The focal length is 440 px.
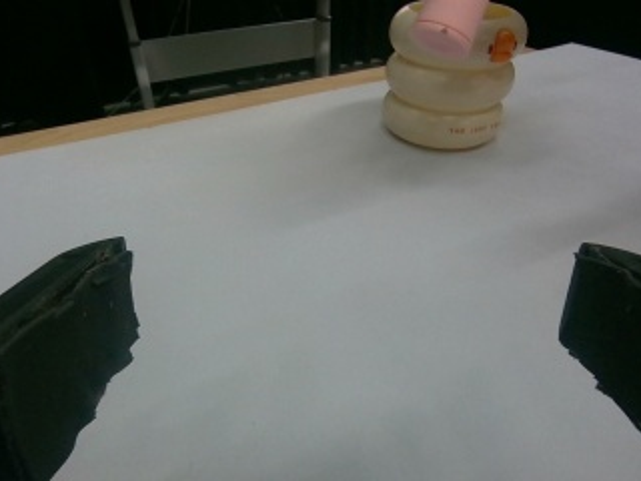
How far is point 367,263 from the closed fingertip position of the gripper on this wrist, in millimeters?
139

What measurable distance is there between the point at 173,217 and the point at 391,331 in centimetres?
16.2

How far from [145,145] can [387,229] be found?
225mm

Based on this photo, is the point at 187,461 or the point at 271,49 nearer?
the point at 187,461

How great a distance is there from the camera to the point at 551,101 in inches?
17.87

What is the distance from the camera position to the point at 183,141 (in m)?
0.374

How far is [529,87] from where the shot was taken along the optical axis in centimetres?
48.6

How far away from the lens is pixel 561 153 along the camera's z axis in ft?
1.186

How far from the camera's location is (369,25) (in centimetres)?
231.3

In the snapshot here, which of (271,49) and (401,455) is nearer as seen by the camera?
(401,455)

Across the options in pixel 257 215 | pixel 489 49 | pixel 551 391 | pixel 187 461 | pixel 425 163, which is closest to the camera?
pixel 187 461

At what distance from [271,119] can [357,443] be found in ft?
1.041

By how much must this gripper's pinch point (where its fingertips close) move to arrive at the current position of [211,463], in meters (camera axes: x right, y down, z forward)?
(-0.047, 0.076, 0.047)

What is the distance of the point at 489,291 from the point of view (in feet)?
0.770

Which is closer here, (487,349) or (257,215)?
(487,349)

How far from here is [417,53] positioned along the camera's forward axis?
32.4 cm

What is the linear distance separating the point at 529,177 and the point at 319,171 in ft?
0.518

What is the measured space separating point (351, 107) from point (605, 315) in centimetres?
38.6

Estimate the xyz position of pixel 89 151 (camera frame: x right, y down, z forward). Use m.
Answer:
(-0.195, -0.075, 0.359)

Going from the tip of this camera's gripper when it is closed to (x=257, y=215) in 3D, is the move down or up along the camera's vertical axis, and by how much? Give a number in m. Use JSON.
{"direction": "up", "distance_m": 0.024}

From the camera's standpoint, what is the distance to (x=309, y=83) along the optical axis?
550mm

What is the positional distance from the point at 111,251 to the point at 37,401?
29mm

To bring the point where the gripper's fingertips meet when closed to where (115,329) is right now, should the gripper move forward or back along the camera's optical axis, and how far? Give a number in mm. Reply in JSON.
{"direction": "back", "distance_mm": 35}

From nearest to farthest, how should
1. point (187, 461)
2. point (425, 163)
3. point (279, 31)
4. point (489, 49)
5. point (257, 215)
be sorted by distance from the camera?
point (187, 461) < point (257, 215) < point (489, 49) < point (425, 163) < point (279, 31)

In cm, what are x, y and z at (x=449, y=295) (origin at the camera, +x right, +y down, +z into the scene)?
(6.8, 2.9, 23.2)

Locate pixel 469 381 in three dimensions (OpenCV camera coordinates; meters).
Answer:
(0.065, 0.062, 0.191)

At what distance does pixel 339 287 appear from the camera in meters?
0.235
